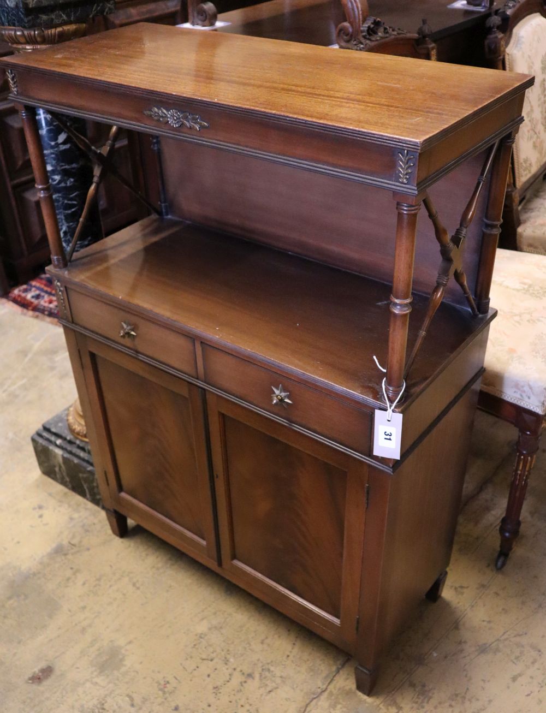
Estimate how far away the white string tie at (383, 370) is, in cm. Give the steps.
Edges: (374, 355), (390, 421)
Real size ≈ 12.4 cm
Size in pixels = √((390 − 374)² + (421 − 355)²) = 68 px
Focal length ≈ 730 px
Distance from the camera = focal length × real size ÷ size in pixels = 730 × 12.4 ÷ 68 = 133.1 cm
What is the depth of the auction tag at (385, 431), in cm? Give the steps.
Edges: (387, 411), (384, 458)
Real size ≈ 8.7 cm
Size in pixels = √((387 − 384)² + (458 − 411)²) = 47 px
Distance from the camera = focal length × real size ÷ size in pixels = 730 × 8.7 ÷ 47 = 135.1 cm
